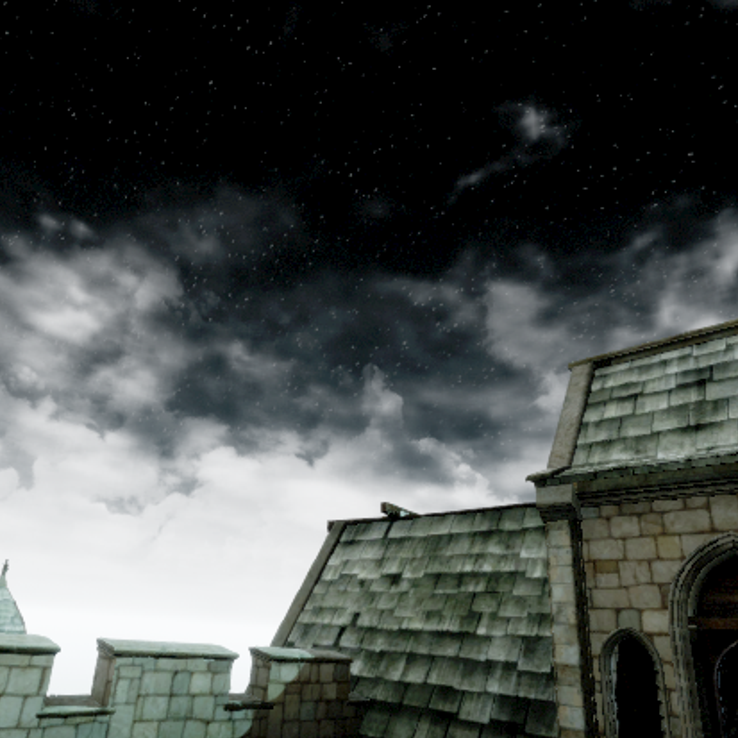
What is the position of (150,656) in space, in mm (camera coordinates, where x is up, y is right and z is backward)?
(-4642, -3502, -8438)

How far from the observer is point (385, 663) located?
12473 mm

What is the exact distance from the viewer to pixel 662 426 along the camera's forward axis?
10.4 metres

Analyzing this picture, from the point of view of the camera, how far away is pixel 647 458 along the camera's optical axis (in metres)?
9.89

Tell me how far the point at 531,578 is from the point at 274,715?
6.17 metres

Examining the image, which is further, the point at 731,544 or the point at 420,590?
the point at 420,590

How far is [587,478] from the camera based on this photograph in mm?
9546

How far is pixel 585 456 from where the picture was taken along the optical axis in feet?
35.2

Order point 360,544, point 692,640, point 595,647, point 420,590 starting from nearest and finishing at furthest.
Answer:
point 692,640 < point 595,647 < point 420,590 < point 360,544

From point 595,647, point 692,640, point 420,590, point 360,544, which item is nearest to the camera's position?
point 692,640

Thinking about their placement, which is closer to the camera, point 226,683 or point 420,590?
point 226,683

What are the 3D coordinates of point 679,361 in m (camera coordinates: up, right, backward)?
(0.02, 5.97, -11.75)

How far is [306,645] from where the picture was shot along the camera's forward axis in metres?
14.2

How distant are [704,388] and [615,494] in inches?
111

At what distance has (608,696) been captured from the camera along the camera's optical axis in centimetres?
845

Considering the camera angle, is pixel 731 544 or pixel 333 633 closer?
pixel 731 544

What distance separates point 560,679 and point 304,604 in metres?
8.61

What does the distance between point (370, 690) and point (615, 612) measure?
598 cm

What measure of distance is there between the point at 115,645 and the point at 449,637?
283 inches

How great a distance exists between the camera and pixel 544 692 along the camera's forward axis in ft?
33.3

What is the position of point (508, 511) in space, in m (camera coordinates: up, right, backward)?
(-3.76, 3.49, -14.61)

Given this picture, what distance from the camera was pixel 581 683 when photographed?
861cm

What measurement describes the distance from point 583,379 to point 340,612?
8426 mm
